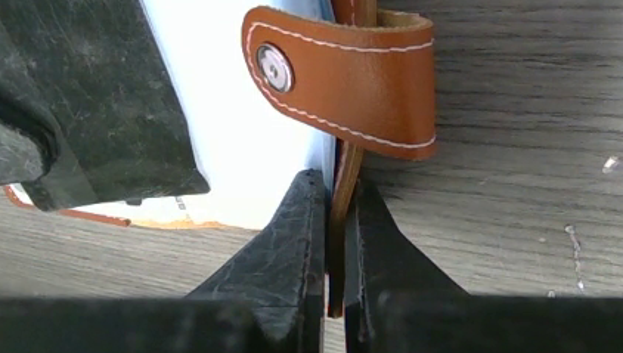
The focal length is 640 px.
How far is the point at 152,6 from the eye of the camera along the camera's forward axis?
140mm

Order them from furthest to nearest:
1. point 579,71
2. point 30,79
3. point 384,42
point 30,79
point 579,71
point 384,42

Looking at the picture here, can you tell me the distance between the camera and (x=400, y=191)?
5.84 inches

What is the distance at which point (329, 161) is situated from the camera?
0.449 feet

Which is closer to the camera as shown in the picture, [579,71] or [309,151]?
[579,71]

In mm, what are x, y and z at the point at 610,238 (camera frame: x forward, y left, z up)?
(130, -62, -13)

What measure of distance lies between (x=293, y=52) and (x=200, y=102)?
0.162 ft

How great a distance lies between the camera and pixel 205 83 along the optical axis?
0.15 metres

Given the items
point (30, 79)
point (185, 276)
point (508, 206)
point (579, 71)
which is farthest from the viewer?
point (185, 276)

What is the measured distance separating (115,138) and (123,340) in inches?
5.43

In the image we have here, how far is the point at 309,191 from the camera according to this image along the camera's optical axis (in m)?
0.13

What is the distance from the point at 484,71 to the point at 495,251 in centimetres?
4.5

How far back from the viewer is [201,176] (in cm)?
16.7

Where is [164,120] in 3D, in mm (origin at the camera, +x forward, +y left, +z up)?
(159, 36, 14)

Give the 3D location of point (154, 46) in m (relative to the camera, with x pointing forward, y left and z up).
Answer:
(0.146, 0.036, 0.030)

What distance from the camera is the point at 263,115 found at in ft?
0.48

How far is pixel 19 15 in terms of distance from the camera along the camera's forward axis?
0.488 feet

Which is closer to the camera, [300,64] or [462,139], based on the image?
[300,64]

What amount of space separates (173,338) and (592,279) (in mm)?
124

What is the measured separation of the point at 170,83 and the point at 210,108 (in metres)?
0.01

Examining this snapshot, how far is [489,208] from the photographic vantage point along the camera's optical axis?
0.458 ft

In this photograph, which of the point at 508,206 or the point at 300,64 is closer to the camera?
the point at 300,64

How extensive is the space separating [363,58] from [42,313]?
2.73 inches
